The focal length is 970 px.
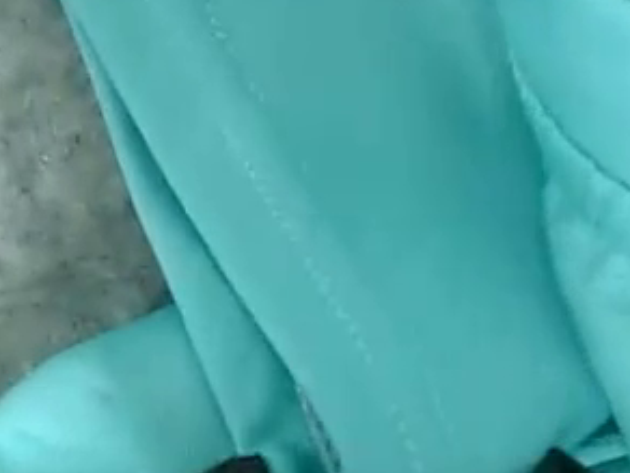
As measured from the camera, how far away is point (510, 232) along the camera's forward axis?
0.136 m

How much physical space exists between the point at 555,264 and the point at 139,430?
6.4 cm

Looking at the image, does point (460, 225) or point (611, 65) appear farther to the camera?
point (460, 225)

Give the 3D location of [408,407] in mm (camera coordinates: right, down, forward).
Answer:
(13, 24, 134)

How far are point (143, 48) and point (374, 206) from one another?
0.039m

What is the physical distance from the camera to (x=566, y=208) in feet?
0.400

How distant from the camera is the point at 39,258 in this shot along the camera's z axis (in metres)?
0.162

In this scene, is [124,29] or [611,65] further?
[124,29]

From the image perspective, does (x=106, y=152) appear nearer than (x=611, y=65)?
No

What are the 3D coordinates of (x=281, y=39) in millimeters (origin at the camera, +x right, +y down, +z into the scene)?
(-5, -27, 137)

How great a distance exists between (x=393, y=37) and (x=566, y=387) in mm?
54

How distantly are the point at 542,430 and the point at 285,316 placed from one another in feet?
0.130

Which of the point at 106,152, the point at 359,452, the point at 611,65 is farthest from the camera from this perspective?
the point at 106,152

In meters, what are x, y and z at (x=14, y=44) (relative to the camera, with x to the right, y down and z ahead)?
(-0.047, -0.030, 0.155)

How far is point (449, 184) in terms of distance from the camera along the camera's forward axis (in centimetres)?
13.6

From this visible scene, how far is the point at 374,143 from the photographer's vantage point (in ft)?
0.446

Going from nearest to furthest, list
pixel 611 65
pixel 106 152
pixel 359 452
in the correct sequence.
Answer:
pixel 611 65 < pixel 359 452 < pixel 106 152

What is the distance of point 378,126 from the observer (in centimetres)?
13.6

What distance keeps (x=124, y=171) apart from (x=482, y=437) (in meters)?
0.066

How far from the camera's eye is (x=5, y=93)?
157 mm

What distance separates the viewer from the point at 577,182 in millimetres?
118

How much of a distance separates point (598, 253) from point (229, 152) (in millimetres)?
51

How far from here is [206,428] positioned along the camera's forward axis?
0.460ft
